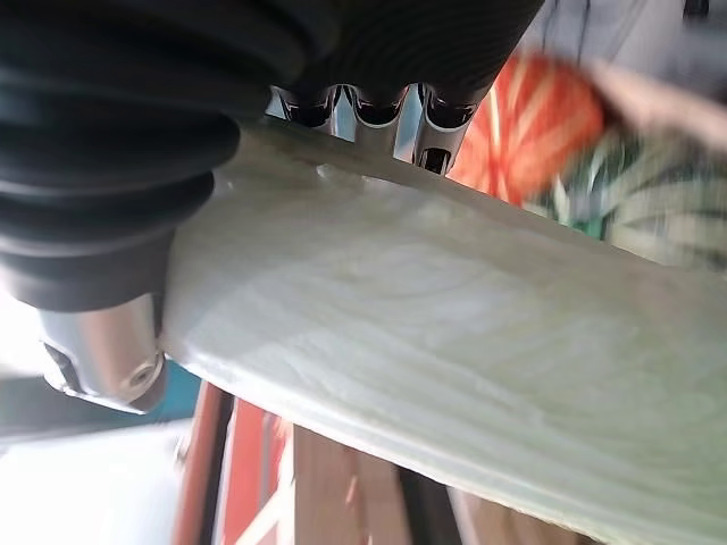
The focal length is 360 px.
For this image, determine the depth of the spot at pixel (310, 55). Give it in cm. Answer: 6.1 centimetres
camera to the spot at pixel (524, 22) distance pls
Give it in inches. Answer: 3.0 inches
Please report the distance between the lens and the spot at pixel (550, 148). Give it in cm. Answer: 46.9 centimetres
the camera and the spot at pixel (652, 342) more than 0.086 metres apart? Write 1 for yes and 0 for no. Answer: 1
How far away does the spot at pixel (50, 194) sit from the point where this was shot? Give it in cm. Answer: 5.2 centimetres
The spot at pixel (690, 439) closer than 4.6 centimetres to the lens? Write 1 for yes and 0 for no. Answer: 0
